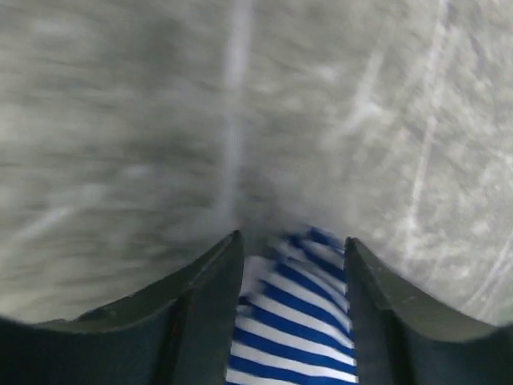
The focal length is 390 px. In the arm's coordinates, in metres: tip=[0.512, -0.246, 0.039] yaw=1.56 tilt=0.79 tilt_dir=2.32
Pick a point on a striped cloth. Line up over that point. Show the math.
Striped cloth: at (291, 378)
Going straight down, the gripper lands at: (268, 226)
Error right in the picture ≈ 0.006 m
Error up in the picture ≈ -0.079 m
Picture right, in the arm's axes = (cos(yaw), sin(yaw)) = (cos(1.56), sin(1.56)) = (0.011, 1.000)
Picture up, in the arm's axes = (-sin(yaw), cos(yaw)) = (-1.000, 0.011)
Move = error right × picture right + error up × picture up = 0.006 × (0.011, 1.000) + (-0.079) × (-1.000, 0.011) = (0.079, 0.005) m
Target = tip + move = (0.512, -0.246) + (0.079, 0.005) = (0.591, -0.241) m
Distance to move = √(0.079² + 0.005²) = 0.079 m
Already lined up (within 0.02 m)? 0.079 ≥ 0.02, so no
